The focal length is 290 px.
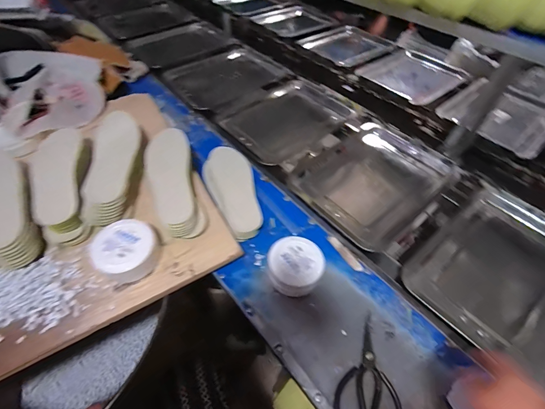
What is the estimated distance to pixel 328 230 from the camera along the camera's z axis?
25.13 inches

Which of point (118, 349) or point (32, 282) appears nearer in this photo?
point (32, 282)

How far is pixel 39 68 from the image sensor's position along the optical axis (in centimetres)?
75.2

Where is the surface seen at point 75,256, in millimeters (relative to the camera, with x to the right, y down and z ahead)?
(-363, 96, 526)

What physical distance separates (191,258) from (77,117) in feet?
1.705

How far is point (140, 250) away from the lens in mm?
480

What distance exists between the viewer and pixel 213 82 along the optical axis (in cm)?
110.4

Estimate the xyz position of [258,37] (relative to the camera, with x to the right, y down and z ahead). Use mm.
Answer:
(-61, -710, 1212)

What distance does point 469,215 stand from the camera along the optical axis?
2.068ft

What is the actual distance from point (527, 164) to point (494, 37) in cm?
46.0

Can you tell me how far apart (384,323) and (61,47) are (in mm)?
1191

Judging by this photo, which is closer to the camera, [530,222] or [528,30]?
[528,30]

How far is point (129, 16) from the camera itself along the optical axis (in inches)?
54.53

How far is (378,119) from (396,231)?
0.362m

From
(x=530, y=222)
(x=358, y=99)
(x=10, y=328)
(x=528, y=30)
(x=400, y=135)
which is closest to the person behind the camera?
(x=528, y=30)

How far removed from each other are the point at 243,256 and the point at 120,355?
1.937 feet

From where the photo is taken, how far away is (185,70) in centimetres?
101.1

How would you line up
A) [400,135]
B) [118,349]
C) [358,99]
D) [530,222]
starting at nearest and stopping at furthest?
[530,222] < [400,135] < [118,349] < [358,99]

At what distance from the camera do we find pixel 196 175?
1.976 ft

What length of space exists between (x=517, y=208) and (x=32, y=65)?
1274 millimetres

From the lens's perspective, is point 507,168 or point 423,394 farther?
point 507,168

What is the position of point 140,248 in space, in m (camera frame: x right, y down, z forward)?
(-0.223, 0.074, 0.481)

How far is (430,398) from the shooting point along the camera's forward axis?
0.451 meters
